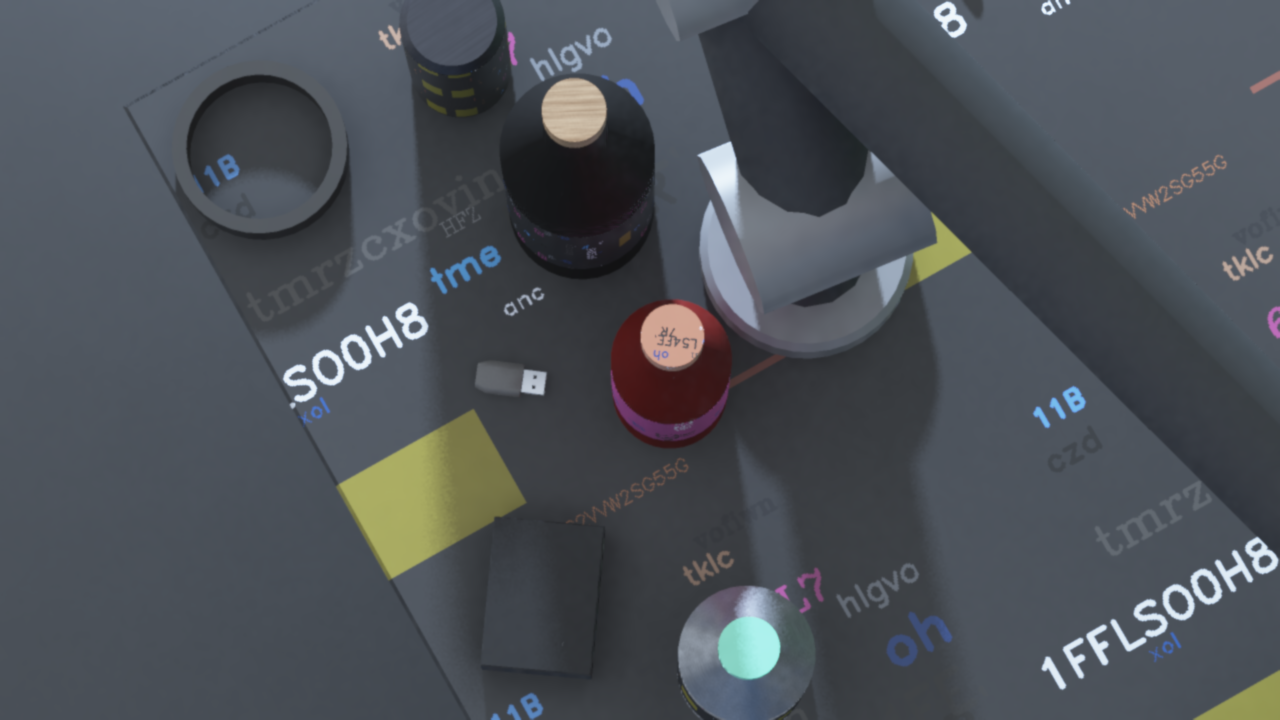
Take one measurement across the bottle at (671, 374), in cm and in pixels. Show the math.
Real size ≈ 5.9 cm
Edges: (611, 374), (730, 374)
Size in the image = 730 − 611 = 119 px
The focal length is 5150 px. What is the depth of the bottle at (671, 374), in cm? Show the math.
Depth = focal length × real size ÷ size in the image = 5150 × 5.9 ÷ 119 = 255.3 cm
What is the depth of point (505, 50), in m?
2.61
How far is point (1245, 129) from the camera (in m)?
2.70
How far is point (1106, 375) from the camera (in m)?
2.41
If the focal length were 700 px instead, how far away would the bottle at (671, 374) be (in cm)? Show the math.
Depth = focal length × real size ÷ size in the image = 700 × 5.9 ÷ 119 = 34.7 cm
